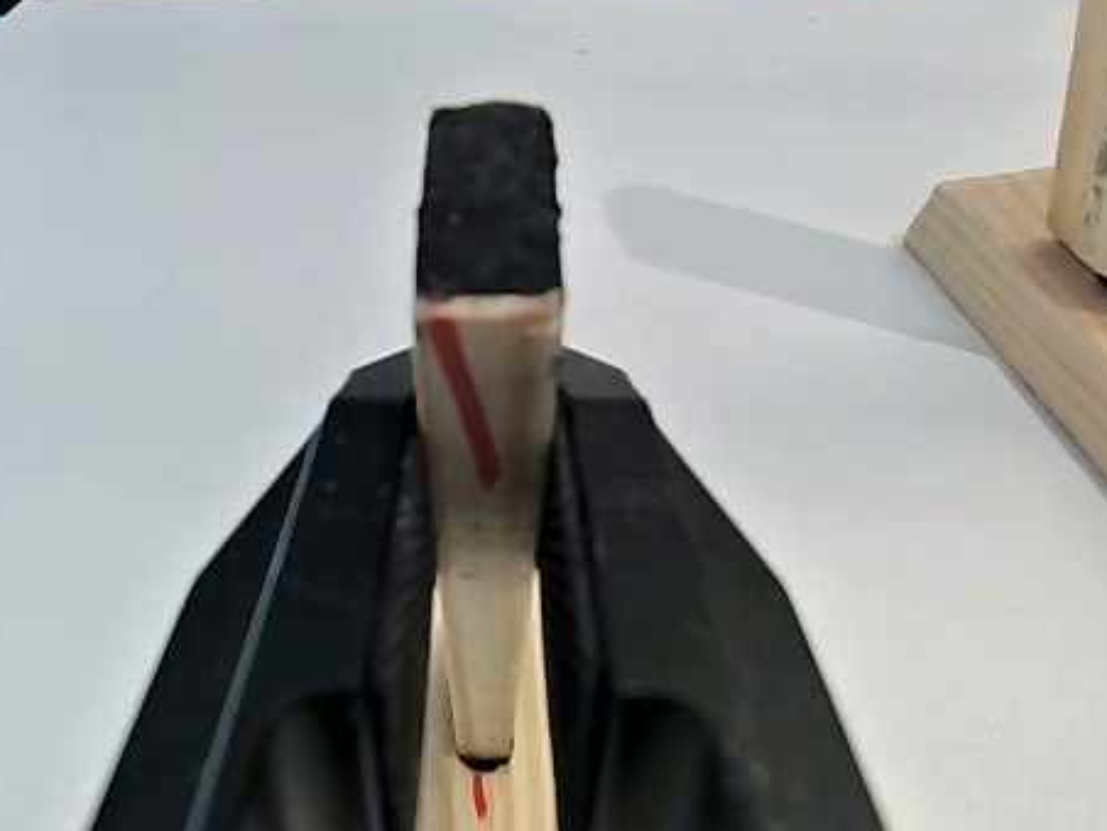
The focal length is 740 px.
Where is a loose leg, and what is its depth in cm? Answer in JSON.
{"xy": [491, 403], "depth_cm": 6.9}
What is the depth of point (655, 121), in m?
0.315
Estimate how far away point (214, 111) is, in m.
0.341
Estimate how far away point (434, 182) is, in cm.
6.9
